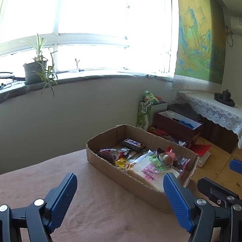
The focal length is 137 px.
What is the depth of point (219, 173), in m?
0.671
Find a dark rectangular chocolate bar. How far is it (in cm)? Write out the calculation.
Location: (133, 143)
Edges: (123, 140), (142, 149)
Apparent size = √((142 - 123)² + (149 - 140)²) = 21 px
True size ≈ 6.7 cm
Depth = focal length · true size / apparent size = 137 · 6.7 / 21 = 43.7 cm
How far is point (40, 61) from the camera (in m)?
0.485
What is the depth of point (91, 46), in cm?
124.7
